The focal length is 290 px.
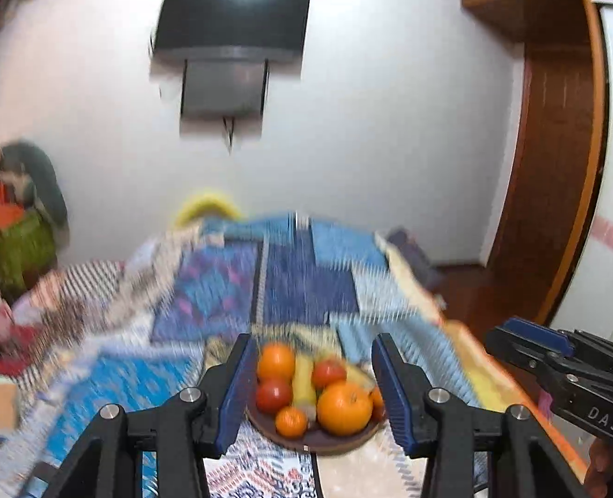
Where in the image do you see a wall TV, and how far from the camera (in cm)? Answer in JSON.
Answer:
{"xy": [230, 29], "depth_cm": 100.4}

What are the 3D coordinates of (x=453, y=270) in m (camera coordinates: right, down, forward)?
(1.168, 0.156, 2.067)

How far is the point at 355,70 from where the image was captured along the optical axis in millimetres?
1303

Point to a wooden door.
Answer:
(557, 177)

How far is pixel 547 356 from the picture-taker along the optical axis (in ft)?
0.339

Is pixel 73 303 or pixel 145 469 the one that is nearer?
pixel 145 469

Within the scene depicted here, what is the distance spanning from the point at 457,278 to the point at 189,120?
6.937 feet

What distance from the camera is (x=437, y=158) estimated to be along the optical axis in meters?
1.648

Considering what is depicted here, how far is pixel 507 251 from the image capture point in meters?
1.849

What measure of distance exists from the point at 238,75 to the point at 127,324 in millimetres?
1151

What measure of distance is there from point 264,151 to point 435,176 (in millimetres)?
1100

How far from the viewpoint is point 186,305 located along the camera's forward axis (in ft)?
1.724

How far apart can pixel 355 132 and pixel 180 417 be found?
1.578m

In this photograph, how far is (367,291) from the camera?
614mm

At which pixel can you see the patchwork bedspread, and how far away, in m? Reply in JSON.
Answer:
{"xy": [306, 289], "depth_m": 0.599}

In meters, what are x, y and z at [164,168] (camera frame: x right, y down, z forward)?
(-0.709, -0.408, 1.268)

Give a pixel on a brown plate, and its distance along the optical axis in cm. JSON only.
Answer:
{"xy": [316, 444], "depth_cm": 26.9}

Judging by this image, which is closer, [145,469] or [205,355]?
[145,469]

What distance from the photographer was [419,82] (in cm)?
140.4

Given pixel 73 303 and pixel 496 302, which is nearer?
pixel 73 303

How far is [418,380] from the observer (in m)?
0.084
